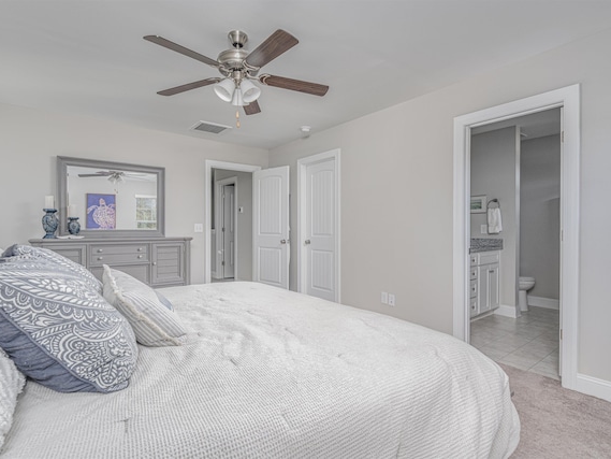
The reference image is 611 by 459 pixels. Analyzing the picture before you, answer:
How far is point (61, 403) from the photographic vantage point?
0.88 metres

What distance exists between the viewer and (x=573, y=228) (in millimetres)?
2315

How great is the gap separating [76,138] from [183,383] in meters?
3.88

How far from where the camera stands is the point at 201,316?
1776mm

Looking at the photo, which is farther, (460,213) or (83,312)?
(460,213)

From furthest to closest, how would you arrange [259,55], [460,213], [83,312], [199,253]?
[199,253] → [460,213] → [259,55] → [83,312]

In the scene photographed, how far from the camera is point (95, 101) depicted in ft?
10.9

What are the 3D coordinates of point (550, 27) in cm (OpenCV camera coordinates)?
(158, -131, 216)

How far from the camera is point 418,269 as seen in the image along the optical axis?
3.34 m

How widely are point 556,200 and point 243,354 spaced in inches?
214

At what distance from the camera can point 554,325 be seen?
398 centimetres

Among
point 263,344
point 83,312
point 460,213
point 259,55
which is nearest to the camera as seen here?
point 83,312

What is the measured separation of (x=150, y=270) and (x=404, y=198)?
302 cm

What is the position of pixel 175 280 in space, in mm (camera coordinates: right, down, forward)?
(-1619, 629, 4115)

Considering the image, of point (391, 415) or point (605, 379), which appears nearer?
point (391, 415)

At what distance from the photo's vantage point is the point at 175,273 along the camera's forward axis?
13.6ft

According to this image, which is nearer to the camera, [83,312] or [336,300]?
[83,312]

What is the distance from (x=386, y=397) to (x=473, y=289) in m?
3.49

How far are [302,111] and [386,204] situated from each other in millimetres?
1377

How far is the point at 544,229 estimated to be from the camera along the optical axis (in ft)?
16.5

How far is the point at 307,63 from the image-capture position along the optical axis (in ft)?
8.45

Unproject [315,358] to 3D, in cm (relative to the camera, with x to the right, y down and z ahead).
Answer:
(3, 47, 121)

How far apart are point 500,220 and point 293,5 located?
4.00 m
